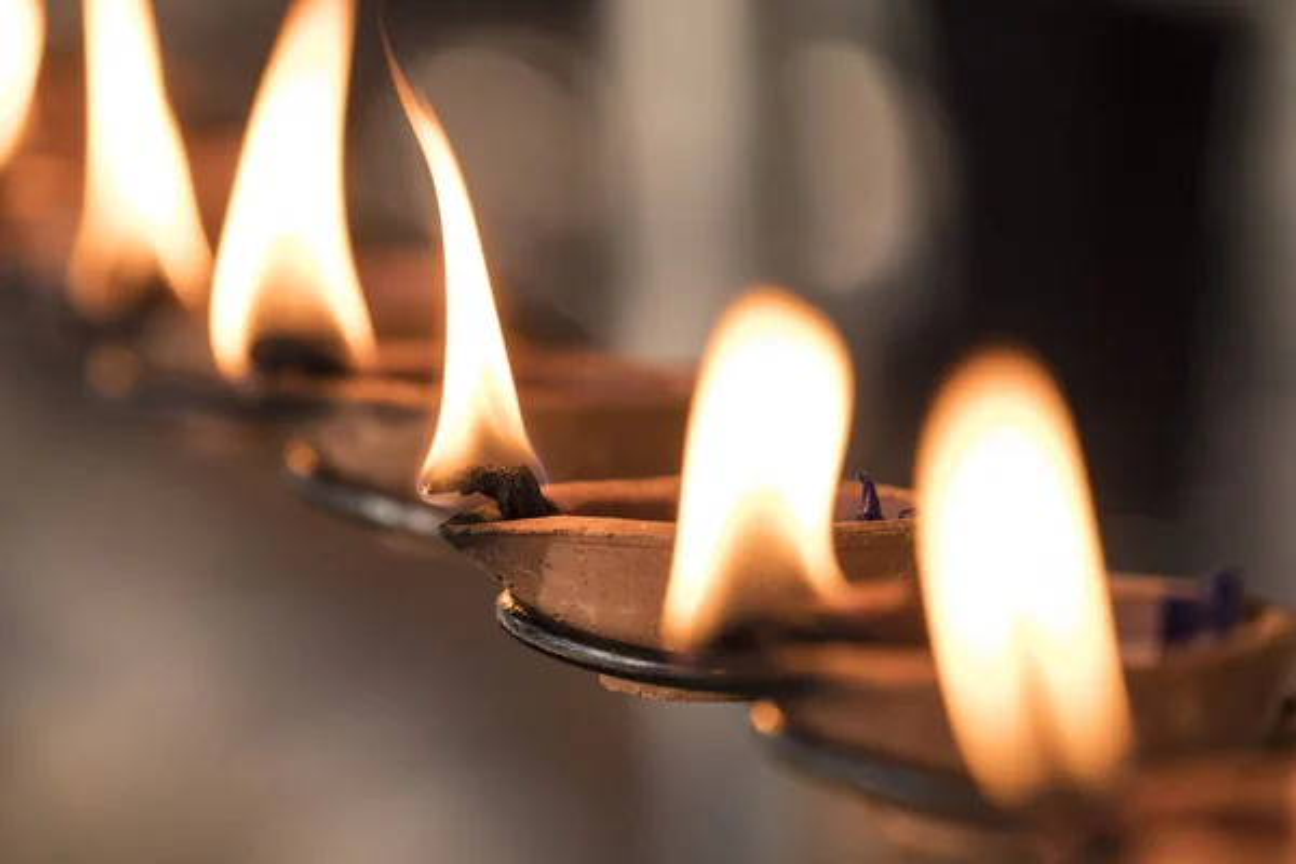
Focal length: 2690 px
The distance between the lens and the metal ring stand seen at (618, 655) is thirty-six centimetres.
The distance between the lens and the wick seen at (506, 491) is thirty-seven centimetres.
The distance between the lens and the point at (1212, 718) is thirty-one centimetres.
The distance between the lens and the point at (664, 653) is thirty-five centimetres.
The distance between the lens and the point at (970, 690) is thirty-one centimetres.
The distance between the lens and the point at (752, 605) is thirty-six centimetres.
